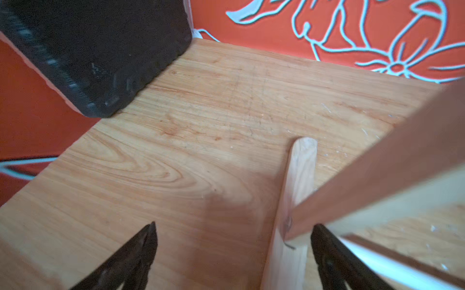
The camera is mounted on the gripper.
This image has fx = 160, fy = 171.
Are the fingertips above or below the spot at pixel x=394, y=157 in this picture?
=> below
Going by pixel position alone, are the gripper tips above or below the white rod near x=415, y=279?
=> above
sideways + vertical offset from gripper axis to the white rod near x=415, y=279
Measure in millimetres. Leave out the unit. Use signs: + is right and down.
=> [149, 69]
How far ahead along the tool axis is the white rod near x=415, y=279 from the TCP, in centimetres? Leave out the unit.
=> 0.9
